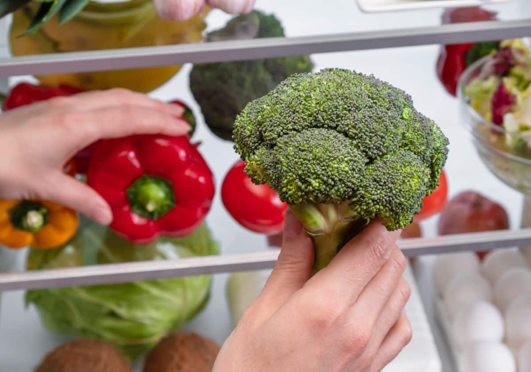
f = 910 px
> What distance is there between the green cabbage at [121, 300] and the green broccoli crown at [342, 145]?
392 mm
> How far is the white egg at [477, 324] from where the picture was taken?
816 mm
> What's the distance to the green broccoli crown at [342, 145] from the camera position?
542 mm
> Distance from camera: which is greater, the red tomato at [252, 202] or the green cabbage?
The green cabbage
